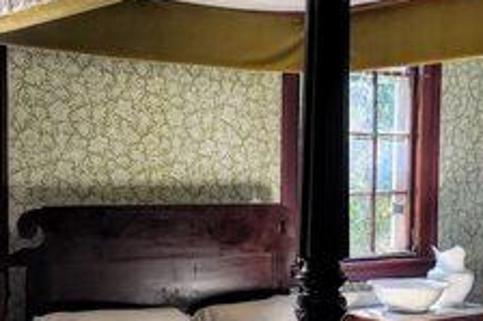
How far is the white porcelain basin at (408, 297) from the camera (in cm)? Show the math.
Edges: (370, 286), (446, 286)
True size: about 38.6 cm
Size in the image = 446 - 370 = 76 px
Focal length: about 890 px
Depth = focal length * true size / size in the image = 890 * 38.6 / 76 = 452.0 cm
